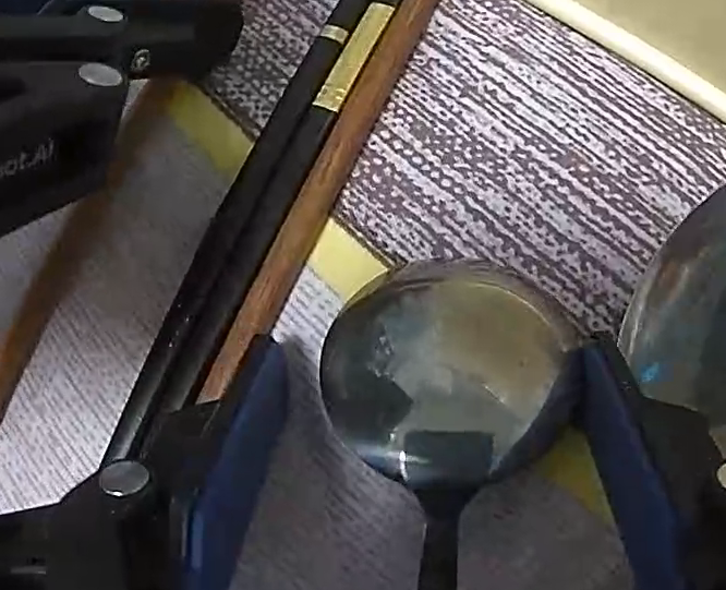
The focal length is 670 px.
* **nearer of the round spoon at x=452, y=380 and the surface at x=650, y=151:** the round spoon at x=452, y=380
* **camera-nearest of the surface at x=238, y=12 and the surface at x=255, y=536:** the surface at x=255, y=536
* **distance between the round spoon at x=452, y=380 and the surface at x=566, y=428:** 0.9 inches
